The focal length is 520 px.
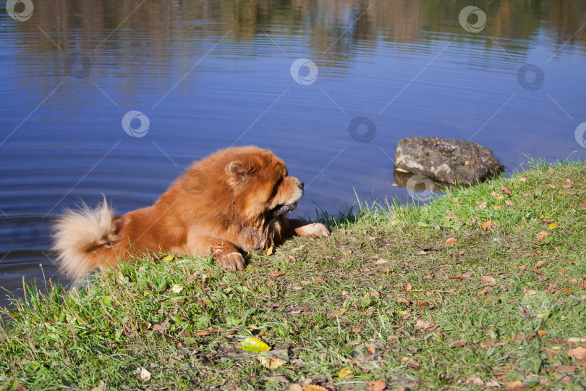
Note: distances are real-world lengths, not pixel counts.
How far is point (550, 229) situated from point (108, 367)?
13.4 ft

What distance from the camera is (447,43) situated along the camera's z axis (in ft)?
66.0

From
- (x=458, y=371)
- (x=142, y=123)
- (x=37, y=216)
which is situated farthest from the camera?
(x=142, y=123)

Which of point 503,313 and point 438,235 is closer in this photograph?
point 503,313

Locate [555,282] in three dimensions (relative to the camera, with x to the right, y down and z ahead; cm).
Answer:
(199, 66, 398)

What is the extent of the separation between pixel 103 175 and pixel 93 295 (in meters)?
4.66

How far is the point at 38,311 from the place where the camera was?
4031mm

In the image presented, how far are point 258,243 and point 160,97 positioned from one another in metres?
8.41

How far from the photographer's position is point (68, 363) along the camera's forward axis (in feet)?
11.1

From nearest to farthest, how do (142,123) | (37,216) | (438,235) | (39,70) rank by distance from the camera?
1. (438,235)
2. (37,216)
3. (142,123)
4. (39,70)

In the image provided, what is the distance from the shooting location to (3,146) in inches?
365

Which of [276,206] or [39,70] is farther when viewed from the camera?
[39,70]

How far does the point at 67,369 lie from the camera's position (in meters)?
3.33

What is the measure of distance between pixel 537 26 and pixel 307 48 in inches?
474

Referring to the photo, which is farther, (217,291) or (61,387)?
(217,291)

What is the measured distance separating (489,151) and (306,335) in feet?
21.4

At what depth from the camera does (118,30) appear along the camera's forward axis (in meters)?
20.1

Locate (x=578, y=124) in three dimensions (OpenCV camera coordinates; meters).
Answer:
(6.13, -1.51, 11.27)

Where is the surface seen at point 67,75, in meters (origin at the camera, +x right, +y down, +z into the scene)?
(-5.78, -3.07, 13.45)

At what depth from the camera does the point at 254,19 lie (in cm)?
2347

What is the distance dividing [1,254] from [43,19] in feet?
57.8

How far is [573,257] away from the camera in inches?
173

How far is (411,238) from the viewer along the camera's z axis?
5.21m
